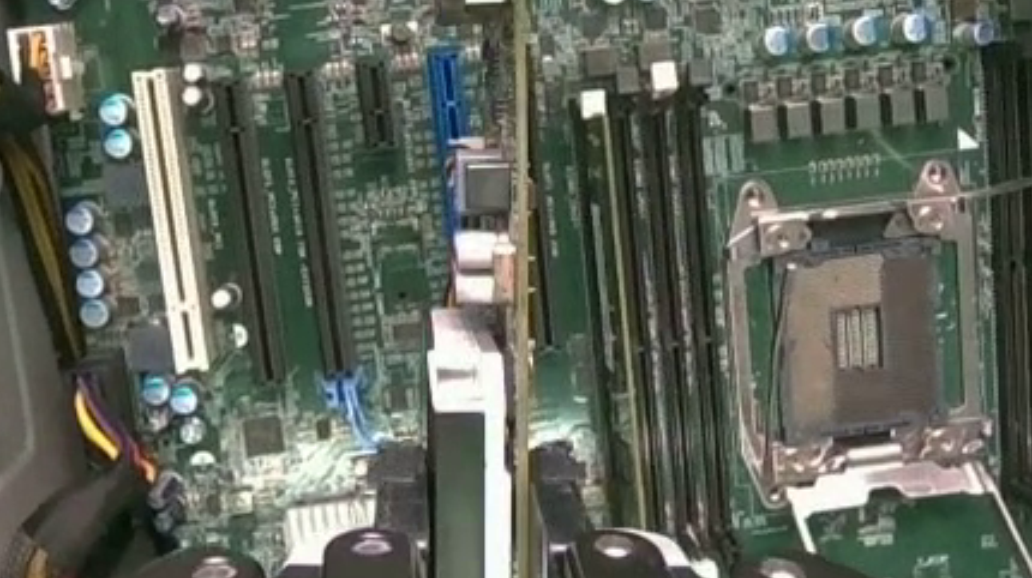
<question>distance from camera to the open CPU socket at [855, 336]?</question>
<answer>Roughly 28.9 cm from the viewpoint.</answer>
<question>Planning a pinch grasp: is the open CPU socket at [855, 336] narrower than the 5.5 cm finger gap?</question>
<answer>no</answer>
